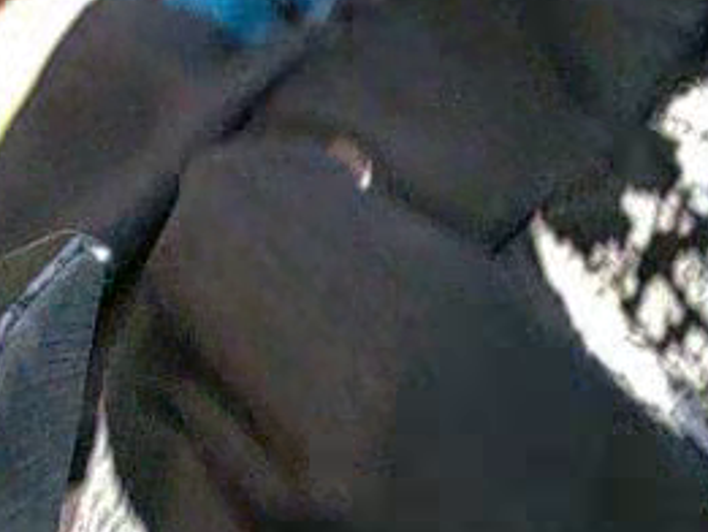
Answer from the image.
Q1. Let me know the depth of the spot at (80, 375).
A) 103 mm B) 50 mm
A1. A) 103 mm

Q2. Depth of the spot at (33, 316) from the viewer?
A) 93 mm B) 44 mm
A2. A) 93 mm

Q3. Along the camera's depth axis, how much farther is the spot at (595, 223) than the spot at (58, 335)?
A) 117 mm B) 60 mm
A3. B) 60 mm

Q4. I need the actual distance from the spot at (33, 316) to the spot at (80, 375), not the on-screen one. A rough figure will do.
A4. 11 mm

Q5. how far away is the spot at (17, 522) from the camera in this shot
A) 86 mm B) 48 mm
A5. A) 86 mm

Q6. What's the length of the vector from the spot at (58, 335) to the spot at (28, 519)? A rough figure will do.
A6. 17 mm

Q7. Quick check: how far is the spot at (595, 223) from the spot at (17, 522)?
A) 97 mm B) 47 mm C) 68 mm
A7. A) 97 mm

